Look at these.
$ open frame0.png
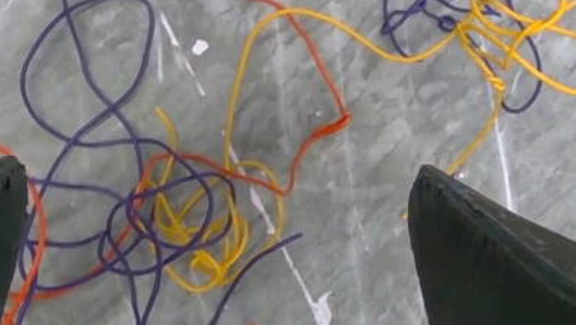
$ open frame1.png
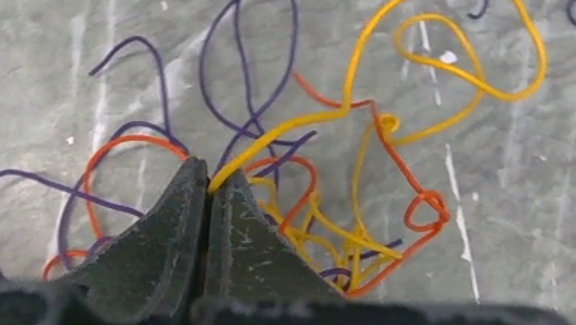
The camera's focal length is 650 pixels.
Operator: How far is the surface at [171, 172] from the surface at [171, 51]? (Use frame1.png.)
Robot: About 50 mm.
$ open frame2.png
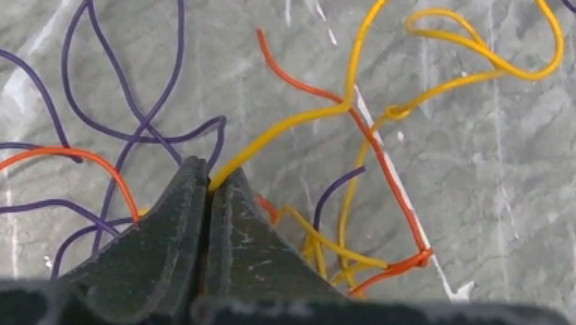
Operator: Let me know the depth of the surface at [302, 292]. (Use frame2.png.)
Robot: The depth is 78 mm.
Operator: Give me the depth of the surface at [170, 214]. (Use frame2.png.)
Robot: Close to 106 mm.
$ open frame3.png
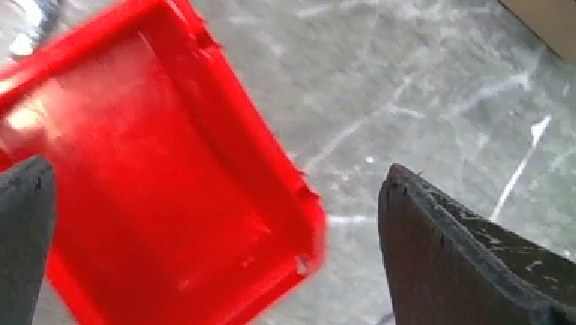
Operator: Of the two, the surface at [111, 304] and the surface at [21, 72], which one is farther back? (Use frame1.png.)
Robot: The surface at [21, 72] lies farther out.
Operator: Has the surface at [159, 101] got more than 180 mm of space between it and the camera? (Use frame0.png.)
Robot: Yes.
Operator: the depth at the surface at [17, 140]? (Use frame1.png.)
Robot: 250 mm from the camera.
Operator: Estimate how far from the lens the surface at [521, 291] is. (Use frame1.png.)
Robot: Depth: 288 mm.
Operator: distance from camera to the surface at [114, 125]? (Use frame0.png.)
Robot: Looks like 267 mm.
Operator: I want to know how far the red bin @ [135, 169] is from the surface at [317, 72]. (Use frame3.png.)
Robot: ~126 mm
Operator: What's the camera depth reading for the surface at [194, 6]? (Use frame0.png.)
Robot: Its depth is about 280 mm.
